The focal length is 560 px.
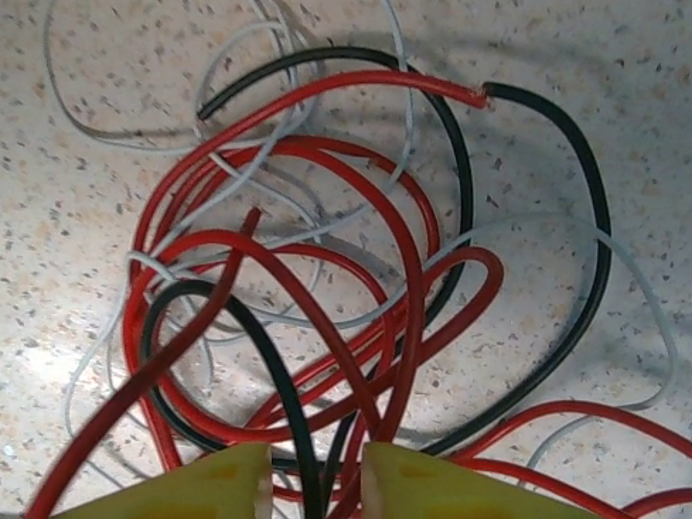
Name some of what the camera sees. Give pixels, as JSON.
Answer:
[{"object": "black strand", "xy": [295, 410]}]

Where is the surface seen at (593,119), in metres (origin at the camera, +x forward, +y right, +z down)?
(0.152, 0.066, -0.037)

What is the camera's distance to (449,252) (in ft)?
0.509

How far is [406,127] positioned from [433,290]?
1.80 inches

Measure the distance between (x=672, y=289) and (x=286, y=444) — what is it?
11.8cm

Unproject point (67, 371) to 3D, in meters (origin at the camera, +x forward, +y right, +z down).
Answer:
(0.167, -0.087, 0.035)

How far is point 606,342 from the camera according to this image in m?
0.159

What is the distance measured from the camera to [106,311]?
0.164 metres

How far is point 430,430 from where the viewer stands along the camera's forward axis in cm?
16.5

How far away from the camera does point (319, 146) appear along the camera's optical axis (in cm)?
15.2

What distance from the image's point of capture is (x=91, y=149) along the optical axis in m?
0.158

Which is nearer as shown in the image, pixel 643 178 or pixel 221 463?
pixel 221 463

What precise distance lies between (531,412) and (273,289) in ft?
0.266

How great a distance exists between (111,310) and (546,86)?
0.459 ft

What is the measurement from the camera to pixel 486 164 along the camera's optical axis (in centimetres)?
15.5

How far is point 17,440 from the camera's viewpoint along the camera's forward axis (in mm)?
171

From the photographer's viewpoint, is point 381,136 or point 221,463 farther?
point 381,136

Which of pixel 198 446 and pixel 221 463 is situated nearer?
pixel 221 463
